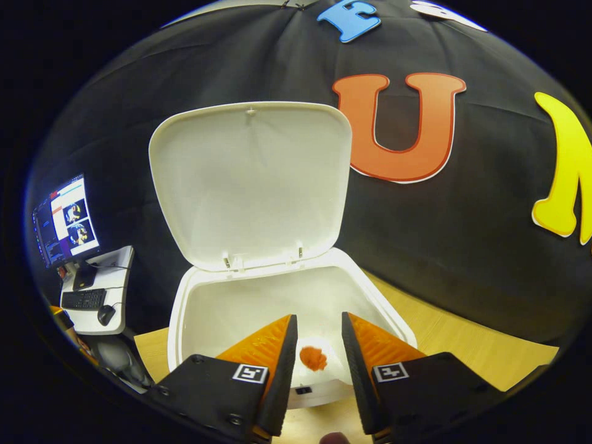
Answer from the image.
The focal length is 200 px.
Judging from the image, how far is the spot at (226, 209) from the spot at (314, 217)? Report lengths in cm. About 10.1 centimeters
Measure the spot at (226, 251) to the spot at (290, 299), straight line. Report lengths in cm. About 13.4 centimeters
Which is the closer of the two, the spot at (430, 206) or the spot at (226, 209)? The spot at (226, 209)
